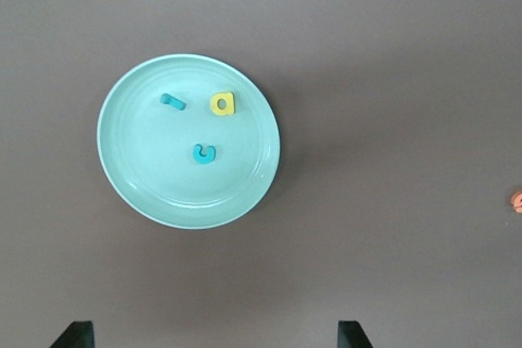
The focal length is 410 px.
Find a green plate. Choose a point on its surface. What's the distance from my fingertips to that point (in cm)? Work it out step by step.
Where the fingertips would meet: pixel (217, 329), depth ≈ 16.4 cm
Green plate: pixel (147, 137), depth ≈ 46.0 cm
Ahead = object depth - fingertip depth = 46.0 - 16.4 = 29.6 cm
Right of the fingertips ≈ -9.7 cm
Down from the fingertips ≈ -10.2 cm
Straight-line distance = √(ahead² + right² + down²) = √(29.6² + (-9.7)² + (-10.2)²) = 32.8 cm
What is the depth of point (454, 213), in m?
0.493
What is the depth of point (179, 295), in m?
0.544
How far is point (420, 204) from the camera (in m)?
0.490
